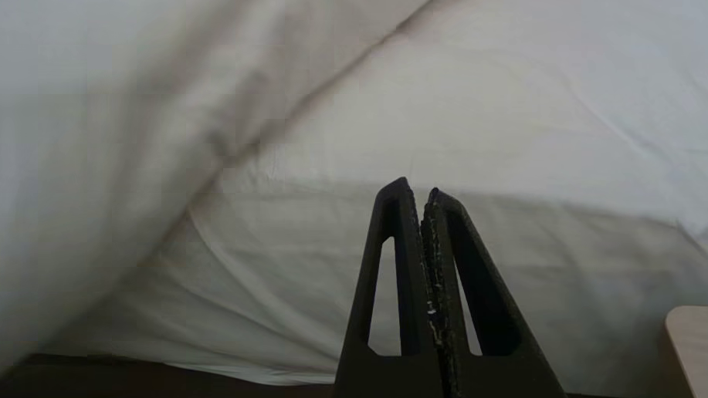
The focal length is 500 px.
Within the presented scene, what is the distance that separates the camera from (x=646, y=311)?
14.04 inches

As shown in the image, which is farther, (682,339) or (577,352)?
(577,352)

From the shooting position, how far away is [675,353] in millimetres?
288

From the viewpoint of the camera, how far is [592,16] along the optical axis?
18.15 inches

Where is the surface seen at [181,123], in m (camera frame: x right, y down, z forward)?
(-0.108, -0.047, 0.327)

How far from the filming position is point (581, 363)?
39.6 centimetres

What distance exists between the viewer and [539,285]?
0.356 m

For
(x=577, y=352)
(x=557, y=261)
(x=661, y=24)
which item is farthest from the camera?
(x=661, y=24)

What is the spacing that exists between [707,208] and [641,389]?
18.8cm

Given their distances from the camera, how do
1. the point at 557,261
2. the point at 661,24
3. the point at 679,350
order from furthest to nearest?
the point at 661,24 > the point at 557,261 > the point at 679,350

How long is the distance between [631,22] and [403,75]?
0.230 metres

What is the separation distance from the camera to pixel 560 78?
392 millimetres

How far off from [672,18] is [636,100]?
0.153 m

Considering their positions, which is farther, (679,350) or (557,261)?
(557,261)

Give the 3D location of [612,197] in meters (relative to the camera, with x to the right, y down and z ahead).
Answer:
(0.174, -0.001, 0.327)

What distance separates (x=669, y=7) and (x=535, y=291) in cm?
32.7

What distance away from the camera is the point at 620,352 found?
38.5cm

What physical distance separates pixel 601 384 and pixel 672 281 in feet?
0.419

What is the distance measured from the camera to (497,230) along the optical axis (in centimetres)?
34.1

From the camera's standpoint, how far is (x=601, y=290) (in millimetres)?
352

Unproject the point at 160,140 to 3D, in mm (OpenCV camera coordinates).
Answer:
(-120, -36, 324)

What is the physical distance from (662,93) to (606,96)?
44 millimetres

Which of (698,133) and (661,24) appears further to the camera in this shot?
(661,24)
